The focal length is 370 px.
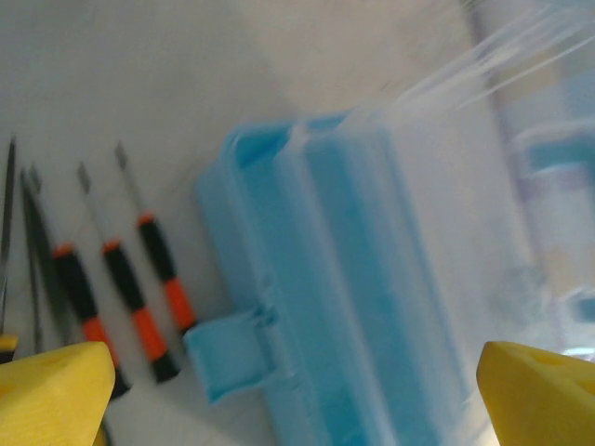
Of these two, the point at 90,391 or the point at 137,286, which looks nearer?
the point at 90,391

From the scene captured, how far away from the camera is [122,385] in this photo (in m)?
0.22

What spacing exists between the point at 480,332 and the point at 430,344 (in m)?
0.10

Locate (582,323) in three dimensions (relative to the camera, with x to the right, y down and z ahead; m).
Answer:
(0.491, 0.169, 0.611)

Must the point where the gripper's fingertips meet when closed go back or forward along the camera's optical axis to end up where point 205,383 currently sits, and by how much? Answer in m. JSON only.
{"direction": "forward", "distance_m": 0.133}

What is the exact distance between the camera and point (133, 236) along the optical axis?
243 millimetres

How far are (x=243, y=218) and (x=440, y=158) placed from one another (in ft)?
1.16

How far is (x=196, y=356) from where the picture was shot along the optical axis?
22.6 centimetres

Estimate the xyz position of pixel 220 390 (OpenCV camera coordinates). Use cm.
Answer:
(-4.5, 10.6, 23.1)

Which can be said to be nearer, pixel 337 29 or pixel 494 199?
pixel 337 29

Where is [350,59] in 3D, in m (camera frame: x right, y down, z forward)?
(0.065, -0.184, 0.404)

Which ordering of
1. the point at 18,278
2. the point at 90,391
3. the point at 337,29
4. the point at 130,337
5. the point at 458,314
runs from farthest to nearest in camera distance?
the point at 458,314 > the point at 337,29 > the point at 130,337 > the point at 18,278 > the point at 90,391

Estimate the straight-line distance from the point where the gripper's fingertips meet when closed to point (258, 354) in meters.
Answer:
0.15

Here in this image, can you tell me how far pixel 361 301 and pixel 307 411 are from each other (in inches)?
5.94

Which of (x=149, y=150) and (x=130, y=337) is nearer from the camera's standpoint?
(x=130, y=337)

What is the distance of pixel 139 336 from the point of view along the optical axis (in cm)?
23.4

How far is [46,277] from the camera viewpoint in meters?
0.21

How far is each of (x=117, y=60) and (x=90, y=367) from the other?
0.24 m

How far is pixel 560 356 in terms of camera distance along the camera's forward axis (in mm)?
80

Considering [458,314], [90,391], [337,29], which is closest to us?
[90,391]

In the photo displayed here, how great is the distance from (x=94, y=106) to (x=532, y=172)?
2.216ft

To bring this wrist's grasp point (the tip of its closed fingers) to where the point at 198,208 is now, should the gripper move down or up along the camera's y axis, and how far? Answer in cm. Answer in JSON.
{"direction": "up", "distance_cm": 4.7}

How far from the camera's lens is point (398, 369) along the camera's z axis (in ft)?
1.19

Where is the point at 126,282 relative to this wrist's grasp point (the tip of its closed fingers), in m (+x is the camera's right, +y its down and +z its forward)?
(-0.104, 0.001, 0.134)

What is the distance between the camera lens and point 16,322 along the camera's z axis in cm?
20.0

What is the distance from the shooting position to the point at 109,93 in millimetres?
249

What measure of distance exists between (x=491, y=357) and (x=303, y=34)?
360 millimetres
